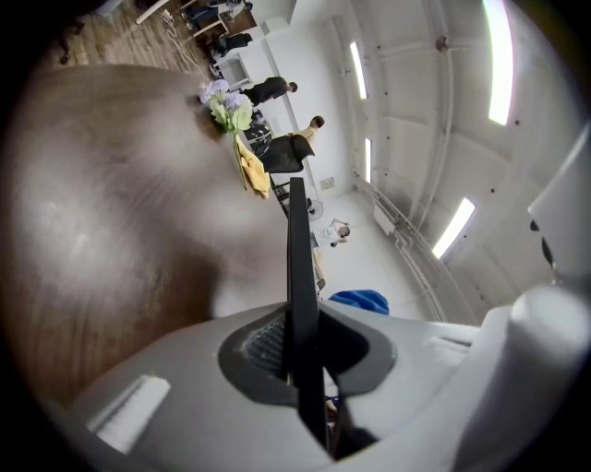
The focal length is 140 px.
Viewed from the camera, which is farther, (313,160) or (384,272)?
(313,160)

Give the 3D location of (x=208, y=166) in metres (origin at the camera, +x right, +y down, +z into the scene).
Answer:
(-0.177, -0.133, 0.229)

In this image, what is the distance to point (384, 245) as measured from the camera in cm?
367.6

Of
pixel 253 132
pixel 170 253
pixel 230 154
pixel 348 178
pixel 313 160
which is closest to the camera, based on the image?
pixel 170 253

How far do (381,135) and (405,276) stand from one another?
146.81 inches

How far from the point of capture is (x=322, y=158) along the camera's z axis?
4236mm

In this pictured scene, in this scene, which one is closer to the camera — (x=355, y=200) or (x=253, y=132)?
(x=253, y=132)

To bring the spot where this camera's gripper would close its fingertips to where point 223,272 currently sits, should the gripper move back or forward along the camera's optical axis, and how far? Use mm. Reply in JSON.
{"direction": "forward", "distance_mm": 88}

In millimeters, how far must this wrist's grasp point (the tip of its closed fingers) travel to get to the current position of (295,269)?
34

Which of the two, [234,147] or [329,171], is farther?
[329,171]

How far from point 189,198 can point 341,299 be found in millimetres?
288

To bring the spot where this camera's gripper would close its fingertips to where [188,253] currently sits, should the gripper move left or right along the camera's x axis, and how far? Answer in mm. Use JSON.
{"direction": "left", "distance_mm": 142}

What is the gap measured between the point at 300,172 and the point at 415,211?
11.785 feet

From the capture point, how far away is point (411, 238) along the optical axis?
9.340ft

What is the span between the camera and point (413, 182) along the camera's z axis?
2655 millimetres

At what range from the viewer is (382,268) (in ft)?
10.92

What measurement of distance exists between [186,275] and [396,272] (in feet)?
13.71

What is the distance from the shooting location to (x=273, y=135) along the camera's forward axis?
347.6 centimetres

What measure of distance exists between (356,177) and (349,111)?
239.0cm

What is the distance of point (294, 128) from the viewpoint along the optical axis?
3442 mm

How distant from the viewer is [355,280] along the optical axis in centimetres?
335.5

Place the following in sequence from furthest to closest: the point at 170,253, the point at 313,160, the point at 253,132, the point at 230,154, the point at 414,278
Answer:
the point at 313,160 > the point at 414,278 > the point at 253,132 > the point at 230,154 > the point at 170,253

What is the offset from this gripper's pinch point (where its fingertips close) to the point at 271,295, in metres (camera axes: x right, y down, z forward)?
(-0.076, 0.104, 0.225)

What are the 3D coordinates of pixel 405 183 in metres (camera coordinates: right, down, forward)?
(2.736, -1.286, 2.915)

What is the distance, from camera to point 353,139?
3885 mm

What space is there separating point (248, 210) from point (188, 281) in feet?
0.87

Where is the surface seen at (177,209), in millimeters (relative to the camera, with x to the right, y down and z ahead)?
(-153, -31, 143)
